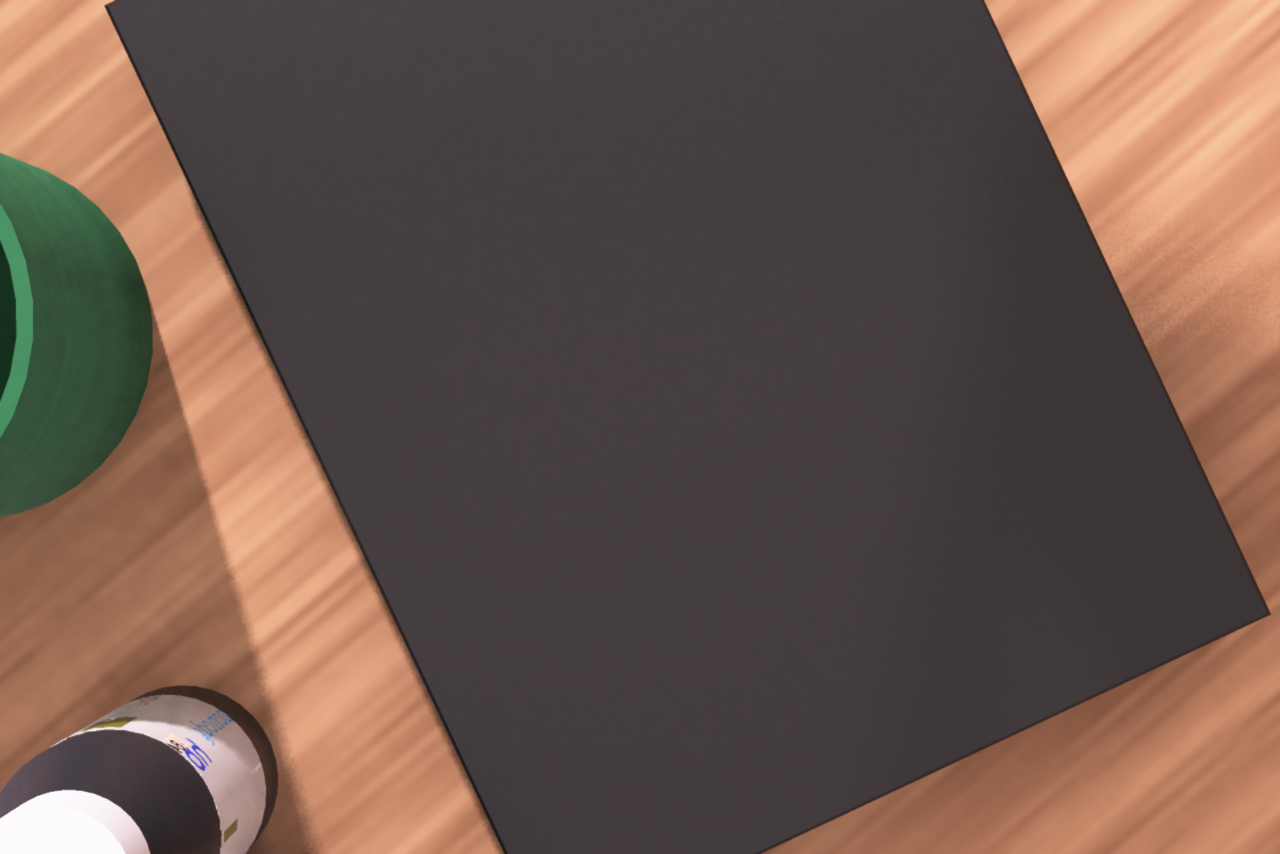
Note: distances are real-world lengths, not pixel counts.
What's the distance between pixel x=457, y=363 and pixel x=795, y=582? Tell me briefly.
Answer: Estimated: 84 mm.
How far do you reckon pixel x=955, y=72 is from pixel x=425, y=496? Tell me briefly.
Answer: About 141 mm, straight-line.
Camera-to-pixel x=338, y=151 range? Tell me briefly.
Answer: About 410 mm.
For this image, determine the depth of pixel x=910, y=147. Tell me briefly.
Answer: I'd say 410 mm.
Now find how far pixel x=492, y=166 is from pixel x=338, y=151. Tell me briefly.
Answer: About 32 mm, straight-line.
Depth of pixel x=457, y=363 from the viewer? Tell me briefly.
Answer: Somewhere near 411 mm.
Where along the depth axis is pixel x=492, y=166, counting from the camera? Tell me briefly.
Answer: About 410 mm.
